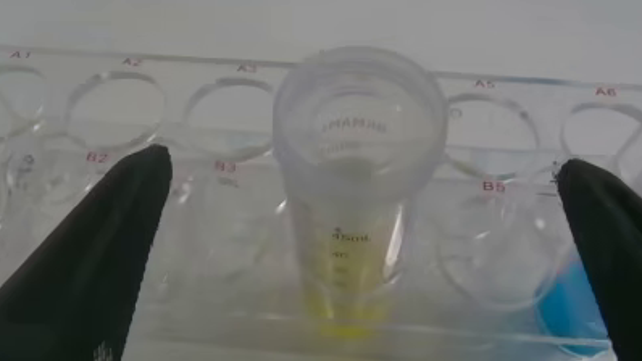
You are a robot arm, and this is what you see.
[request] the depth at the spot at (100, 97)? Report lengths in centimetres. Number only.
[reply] 25.5
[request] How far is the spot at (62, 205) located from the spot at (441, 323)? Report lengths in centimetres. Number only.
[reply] 16.1
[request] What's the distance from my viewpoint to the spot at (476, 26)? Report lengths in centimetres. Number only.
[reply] 28.0
